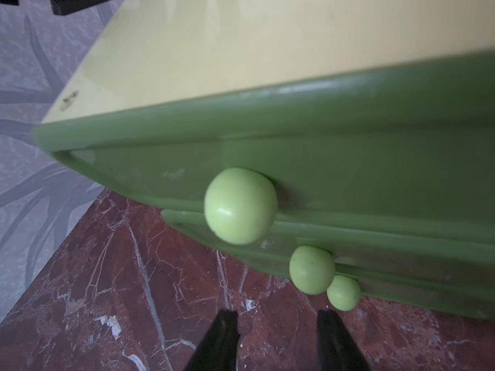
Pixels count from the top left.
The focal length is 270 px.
Side to side, the width of the round light-green knob located at column 240, row 200 is about 2.2 centimetres.
